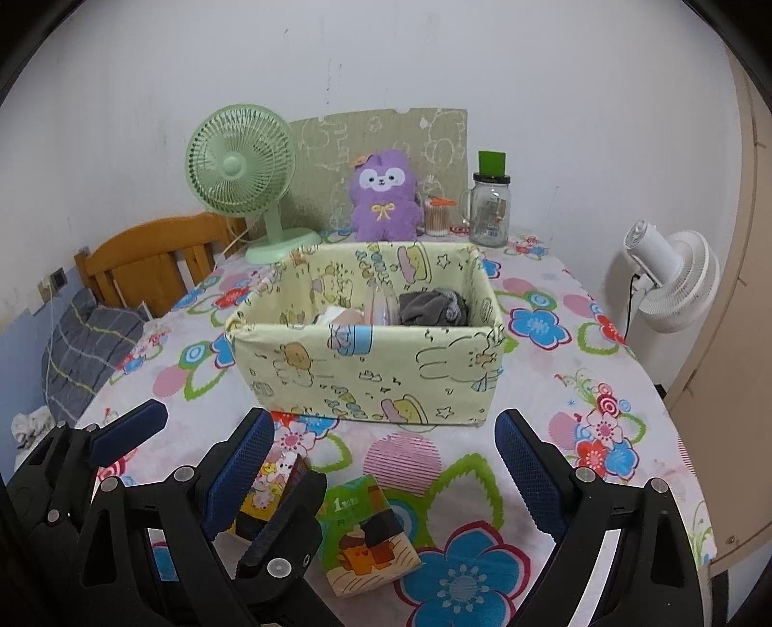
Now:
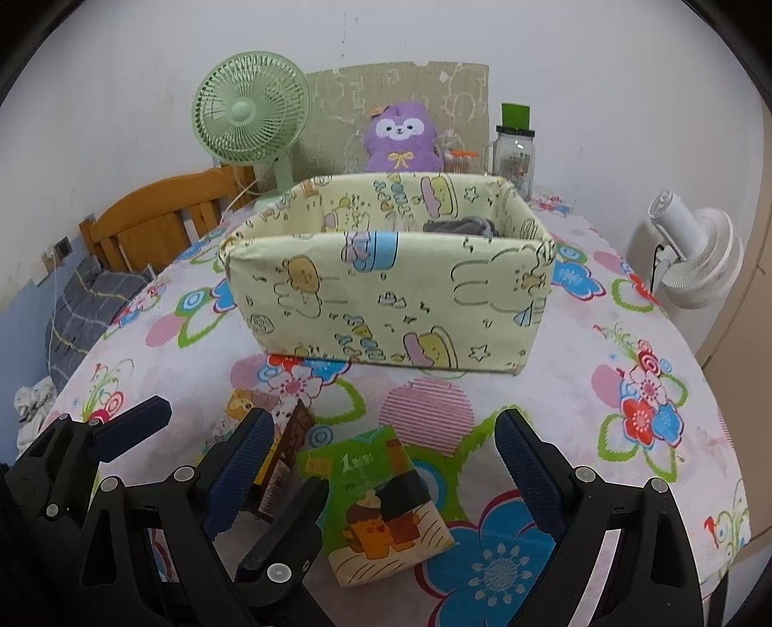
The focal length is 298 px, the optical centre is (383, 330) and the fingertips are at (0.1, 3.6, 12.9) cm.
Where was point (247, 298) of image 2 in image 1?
[251, 370]
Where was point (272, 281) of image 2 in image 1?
[272, 359]
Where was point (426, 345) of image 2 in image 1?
[400, 407]
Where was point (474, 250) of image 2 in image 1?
[433, 339]
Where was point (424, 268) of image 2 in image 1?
[394, 353]
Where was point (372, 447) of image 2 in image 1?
[357, 492]
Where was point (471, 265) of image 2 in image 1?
[432, 351]
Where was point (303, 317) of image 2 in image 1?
[298, 385]
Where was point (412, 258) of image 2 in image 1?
[384, 346]
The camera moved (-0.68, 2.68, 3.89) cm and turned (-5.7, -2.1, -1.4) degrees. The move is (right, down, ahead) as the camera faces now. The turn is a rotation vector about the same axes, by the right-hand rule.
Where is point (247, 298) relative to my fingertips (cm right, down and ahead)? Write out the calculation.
Same point in image 1: (251, 370)
Lens distortion: too large to triangulate
Depth ≈ 17.5 cm
Right of the camera ≈ -8.7 cm
Down from the camera ≈ -2.0 cm
From the fingertips = (right, down, depth) - fingertips = (-8.7, -2.0, 17.5) - (0.1, 3.6, 12.9) = (-8.8, -5.6, 4.6) cm
Is that point where the fingertips would close? no
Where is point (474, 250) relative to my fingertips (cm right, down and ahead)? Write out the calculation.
Same point in image 1: (433, 339)
Lens distortion: too large to triangulate
Depth ≈ 13.2 cm
Right of the camera ≈ 4.3 cm
Down from the camera ≈ -3.8 cm
From the fingertips = (right, down, depth) - fingertips = (4.3, -3.8, 13.2) - (0.1, 3.6, 12.9) = (4.2, -7.4, 0.3) cm
Is that point where the fingertips would close? no
